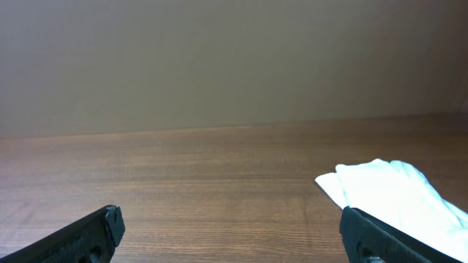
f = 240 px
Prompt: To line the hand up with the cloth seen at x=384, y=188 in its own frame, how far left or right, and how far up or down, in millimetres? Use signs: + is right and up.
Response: +232, -160

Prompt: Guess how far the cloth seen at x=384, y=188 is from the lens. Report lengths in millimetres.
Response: 360

